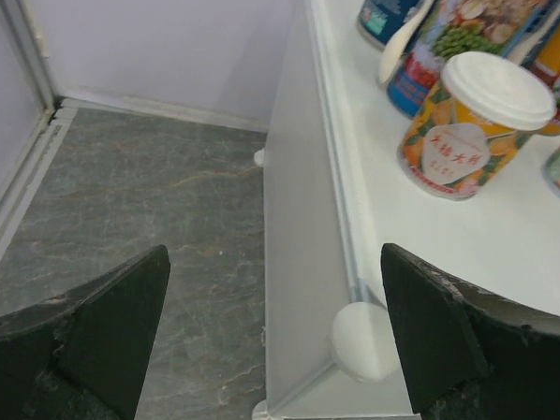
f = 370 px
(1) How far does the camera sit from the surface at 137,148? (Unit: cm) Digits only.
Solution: 61.7
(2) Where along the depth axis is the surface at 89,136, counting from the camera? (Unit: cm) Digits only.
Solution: 61.4
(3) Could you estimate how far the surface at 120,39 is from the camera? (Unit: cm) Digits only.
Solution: 57.5
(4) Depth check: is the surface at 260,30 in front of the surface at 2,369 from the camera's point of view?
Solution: no
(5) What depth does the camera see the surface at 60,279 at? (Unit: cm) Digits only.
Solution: 47.0
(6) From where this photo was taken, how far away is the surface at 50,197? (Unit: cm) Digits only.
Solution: 53.3
